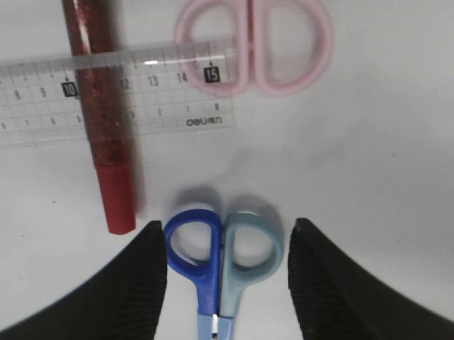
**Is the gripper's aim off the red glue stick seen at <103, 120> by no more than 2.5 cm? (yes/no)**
No

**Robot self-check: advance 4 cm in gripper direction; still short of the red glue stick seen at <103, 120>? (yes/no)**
No

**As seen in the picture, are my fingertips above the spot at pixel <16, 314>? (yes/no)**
Yes

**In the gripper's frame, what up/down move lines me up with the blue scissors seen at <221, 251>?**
2.8 cm down

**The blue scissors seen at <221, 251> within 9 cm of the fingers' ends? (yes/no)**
Yes

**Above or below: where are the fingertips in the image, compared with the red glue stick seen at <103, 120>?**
Below

